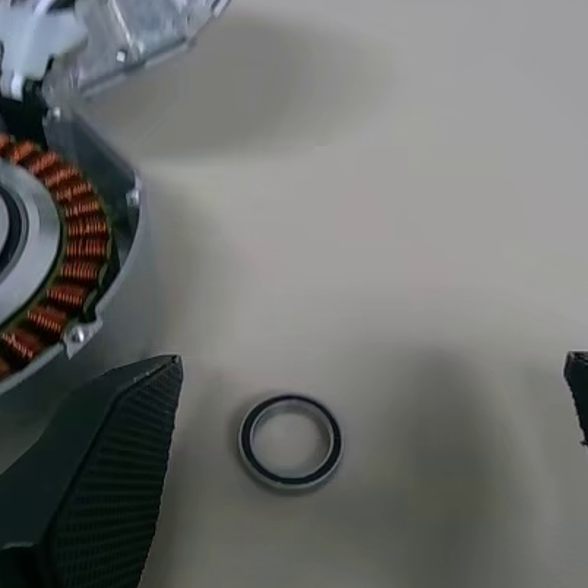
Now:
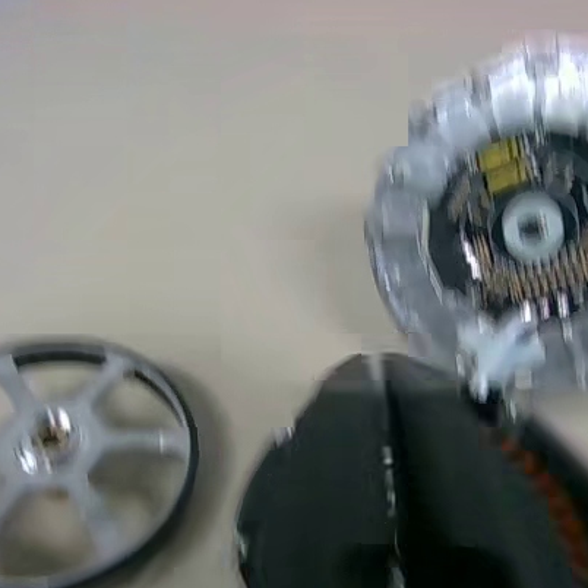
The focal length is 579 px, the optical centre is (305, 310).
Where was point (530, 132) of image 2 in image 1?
out of view
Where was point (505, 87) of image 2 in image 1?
out of view
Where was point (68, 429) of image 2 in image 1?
out of view
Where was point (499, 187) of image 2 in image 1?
out of view
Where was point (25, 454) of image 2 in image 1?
out of view
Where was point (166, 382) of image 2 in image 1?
out of view
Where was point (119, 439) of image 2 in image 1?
out of view
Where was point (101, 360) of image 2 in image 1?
out of view
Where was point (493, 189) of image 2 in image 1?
out of view
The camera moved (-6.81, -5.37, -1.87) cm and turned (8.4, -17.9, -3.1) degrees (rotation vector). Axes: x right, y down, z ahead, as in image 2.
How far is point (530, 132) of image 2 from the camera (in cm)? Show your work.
Match in image 1: out of view, so can't triangulate
Depth ≈ 15.1 cm
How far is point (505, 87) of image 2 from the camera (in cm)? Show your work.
Match in image 1: out of view, so can't triangulate
Depth ≈ 15.0 cm
